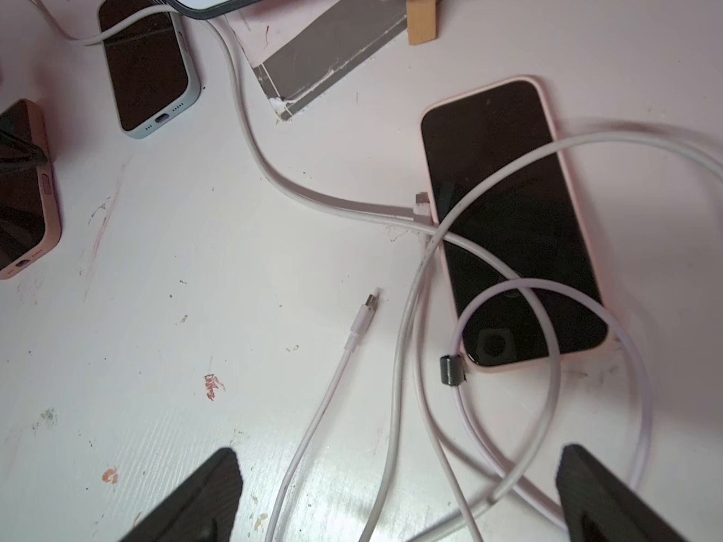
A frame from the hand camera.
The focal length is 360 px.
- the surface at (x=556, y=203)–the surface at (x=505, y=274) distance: 4.6 cm
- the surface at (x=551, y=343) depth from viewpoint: 17.1 cm
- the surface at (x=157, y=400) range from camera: 26.2 cm
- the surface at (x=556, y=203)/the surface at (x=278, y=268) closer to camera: The surface at (x=556, y=203)
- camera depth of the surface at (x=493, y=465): 18.2 cm
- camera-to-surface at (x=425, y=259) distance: 20.4 cm
